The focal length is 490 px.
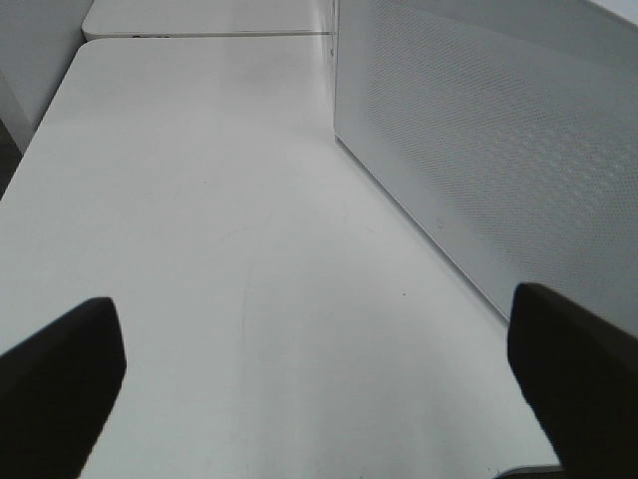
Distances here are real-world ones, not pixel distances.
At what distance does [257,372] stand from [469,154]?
229 millimetres

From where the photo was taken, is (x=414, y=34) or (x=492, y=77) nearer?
(x=492, y=77)

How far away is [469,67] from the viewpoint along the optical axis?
330 millimetres

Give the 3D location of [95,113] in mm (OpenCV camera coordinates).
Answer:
(-264, -124, 590)

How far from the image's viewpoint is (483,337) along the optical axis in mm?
397

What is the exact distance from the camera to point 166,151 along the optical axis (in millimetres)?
545

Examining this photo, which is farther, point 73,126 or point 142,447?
point 73,126

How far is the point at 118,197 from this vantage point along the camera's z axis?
501mm

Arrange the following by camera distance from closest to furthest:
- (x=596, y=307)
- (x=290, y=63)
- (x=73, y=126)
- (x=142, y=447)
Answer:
(x=596, y=307)
(x=142, y=447)
(x=73, y=126)
(x=290, y=63)

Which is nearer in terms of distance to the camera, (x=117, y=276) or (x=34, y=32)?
(x=117, y=276)

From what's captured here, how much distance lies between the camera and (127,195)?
50.2 centimetres

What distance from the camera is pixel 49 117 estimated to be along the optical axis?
585 millimetres

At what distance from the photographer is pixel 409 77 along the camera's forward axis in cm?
39.0

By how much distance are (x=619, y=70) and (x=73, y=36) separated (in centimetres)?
67.6

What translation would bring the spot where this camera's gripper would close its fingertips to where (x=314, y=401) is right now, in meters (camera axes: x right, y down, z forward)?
(-0.002, 0.104, 0.243)

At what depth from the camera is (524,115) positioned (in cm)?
30.4

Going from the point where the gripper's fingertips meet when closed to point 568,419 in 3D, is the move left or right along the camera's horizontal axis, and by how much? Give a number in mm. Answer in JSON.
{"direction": "right", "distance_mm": 50}

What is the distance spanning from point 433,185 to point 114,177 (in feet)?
1.075

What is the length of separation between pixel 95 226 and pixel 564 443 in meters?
0.459

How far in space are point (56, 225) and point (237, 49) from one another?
13.50 inches

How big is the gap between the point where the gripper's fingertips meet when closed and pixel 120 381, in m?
0.048

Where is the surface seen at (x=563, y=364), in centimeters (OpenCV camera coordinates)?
(5.0, 3.0, 10.0)

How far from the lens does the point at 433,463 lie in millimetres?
337

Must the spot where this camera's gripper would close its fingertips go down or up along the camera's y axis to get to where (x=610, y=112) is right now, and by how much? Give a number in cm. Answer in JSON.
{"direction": "up", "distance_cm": 8.6}

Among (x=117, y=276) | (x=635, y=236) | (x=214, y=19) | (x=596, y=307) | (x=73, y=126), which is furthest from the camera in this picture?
(x=214, y=19)

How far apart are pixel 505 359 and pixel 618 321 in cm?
10.4

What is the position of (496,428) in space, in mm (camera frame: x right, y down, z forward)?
(127, 149, 351)
